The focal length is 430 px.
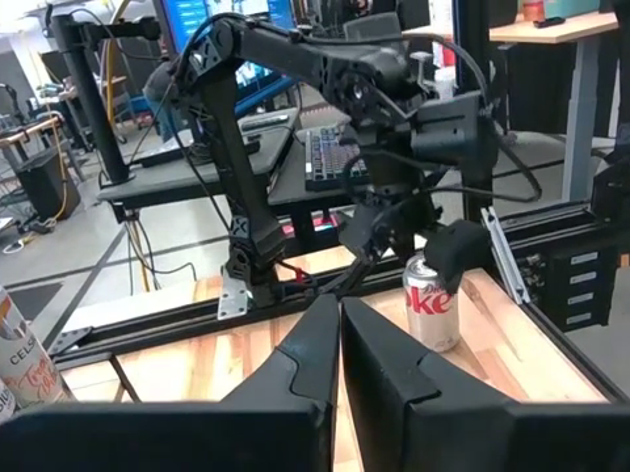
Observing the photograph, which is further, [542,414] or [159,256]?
[159,256]

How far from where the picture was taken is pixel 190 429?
34 millimetres

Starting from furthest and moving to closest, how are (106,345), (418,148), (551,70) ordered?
(551,70), (106,345), (418,148)

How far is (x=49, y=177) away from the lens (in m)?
3.766

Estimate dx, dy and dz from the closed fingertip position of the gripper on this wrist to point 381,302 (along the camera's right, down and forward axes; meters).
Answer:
(0.099, 0.086, 0.574)

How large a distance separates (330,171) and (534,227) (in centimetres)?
44.0

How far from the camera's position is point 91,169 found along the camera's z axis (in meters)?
4.834

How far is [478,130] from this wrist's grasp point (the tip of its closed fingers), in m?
0.327

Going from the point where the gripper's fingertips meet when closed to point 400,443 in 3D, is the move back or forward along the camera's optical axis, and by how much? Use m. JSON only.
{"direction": "back", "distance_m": 0.048}

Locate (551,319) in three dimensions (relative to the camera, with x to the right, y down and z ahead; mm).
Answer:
(418, 147, 759)

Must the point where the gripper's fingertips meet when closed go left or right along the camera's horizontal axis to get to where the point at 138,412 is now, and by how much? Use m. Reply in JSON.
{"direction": "left", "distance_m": 0.021}

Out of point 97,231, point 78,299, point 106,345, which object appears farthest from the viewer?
point 97,231

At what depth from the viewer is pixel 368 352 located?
7.6 cm

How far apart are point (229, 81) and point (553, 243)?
57.1 centimetres

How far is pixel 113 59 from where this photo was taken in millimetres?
1010

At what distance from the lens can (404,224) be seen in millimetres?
460

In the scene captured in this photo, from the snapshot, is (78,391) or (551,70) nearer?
(78,391)

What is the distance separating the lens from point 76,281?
276.8cm

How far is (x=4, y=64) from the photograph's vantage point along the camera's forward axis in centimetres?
437.1

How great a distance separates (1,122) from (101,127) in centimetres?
369.7

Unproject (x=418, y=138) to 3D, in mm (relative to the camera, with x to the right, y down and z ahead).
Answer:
(99, -94, 414)

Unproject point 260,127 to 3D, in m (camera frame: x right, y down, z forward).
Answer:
(-0.173, -0.342, 1.342)

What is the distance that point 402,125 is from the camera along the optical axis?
41.5 cm

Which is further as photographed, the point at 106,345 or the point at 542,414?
the point at 106,345

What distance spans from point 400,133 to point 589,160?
2.216m

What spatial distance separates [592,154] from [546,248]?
74.07 inches

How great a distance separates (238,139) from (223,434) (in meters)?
0.575
